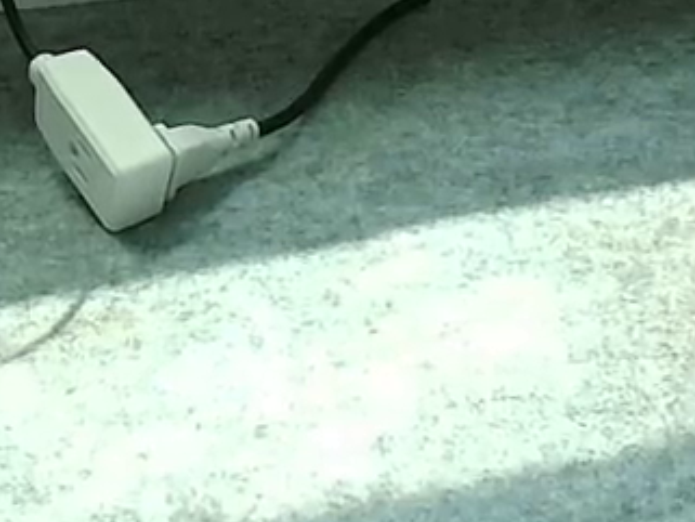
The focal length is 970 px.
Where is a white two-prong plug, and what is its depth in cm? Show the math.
Pixel: (126, 163)
Edge pixels: (88, 53), (185, 182)
Size in the image = √((185 - 88)² + (182 - 53)²) = 161 px
True size ≈ 4.8 cm
Distance from the camera = focal length · true size / size in the image = 970 · 4.8 / 161 = 28.9 cm
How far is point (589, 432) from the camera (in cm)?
24.8
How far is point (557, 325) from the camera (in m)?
0.273
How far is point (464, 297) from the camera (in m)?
0.281
